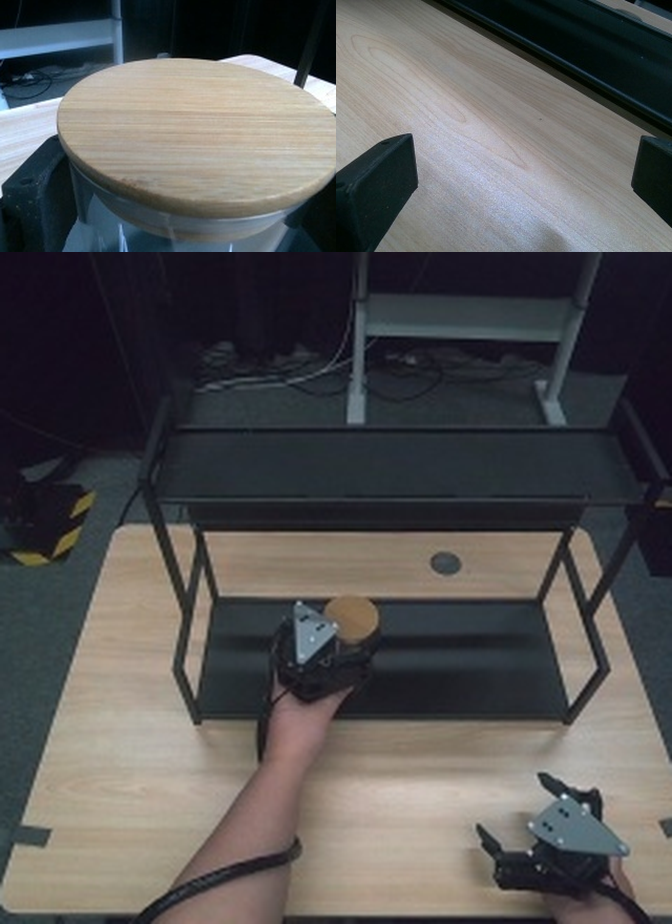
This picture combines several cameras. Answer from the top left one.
point (245, 30) z distance from camera (cm) = 125
the round wooden lid near (201, 135) z distance from camera (cm) = 7
point (134, 83) z distance from camera (cm) = 10
point (41, 64) z distance from camera (cm) = 200
point (53, 42) z distance from camera (cm) = 173
point (116, 1) z distance from camera (cm) = 187
real distance point (53, 42) to the round wooden lid near (201, 135) (cm) = 186
point (130, 116) camera range (cm) = 8
